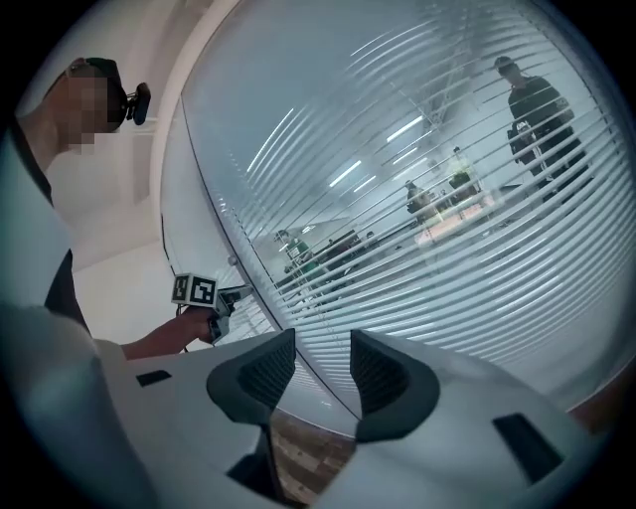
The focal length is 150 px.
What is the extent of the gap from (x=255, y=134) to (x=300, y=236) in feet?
0.844

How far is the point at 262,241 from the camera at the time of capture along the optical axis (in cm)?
34.7

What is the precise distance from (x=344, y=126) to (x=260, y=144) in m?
0.190

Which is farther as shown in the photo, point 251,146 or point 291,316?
point 291,316

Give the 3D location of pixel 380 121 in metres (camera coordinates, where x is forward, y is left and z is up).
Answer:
(0.164, -0.086, 0.188)

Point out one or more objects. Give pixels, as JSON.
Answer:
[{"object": "glass", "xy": [537, 109]}]

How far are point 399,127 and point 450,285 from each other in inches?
9.36

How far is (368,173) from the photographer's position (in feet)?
0.649

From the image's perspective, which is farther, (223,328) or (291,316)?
(291,316)

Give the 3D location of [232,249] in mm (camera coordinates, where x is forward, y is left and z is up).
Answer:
(413, 263, 14)

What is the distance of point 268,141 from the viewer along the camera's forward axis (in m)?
0.261

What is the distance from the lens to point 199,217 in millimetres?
494

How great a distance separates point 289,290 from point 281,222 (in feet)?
0.529

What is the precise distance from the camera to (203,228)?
1.629ft

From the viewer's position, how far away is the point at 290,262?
323 mm

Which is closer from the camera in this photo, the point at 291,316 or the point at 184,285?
the point at 184,285

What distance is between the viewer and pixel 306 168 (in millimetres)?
241

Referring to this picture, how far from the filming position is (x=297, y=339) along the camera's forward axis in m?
0.389
